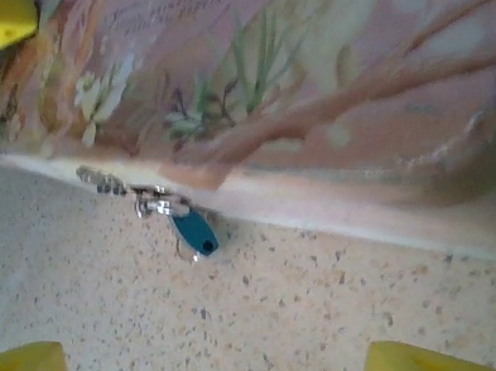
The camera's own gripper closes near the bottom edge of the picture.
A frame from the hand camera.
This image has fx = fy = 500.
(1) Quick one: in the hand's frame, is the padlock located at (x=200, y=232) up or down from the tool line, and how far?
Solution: Down 4.2 centimetres
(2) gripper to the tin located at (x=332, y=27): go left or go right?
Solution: Right
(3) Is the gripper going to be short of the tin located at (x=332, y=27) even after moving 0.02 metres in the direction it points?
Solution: Yes
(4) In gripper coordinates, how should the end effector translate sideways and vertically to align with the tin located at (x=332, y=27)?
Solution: Right 2.4 centimetres / up 5.6 centimetres
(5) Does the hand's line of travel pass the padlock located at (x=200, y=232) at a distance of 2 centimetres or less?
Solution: No
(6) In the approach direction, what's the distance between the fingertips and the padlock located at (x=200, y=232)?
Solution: 11.4 centimetres
